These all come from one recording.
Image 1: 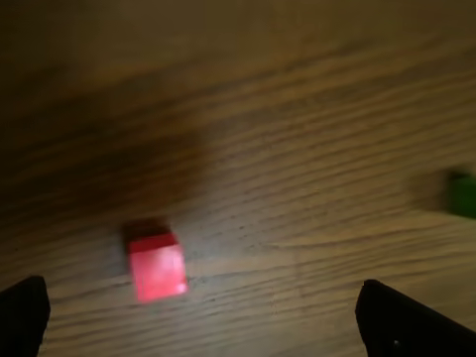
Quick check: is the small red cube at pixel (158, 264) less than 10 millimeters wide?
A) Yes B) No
B

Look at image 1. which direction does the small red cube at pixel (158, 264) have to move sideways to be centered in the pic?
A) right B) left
A

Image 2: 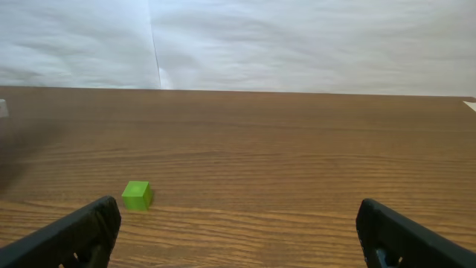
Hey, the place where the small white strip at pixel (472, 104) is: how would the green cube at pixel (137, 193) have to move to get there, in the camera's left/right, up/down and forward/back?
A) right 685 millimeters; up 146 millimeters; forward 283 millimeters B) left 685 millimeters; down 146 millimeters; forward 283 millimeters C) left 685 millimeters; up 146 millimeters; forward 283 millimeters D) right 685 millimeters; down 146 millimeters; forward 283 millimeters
A

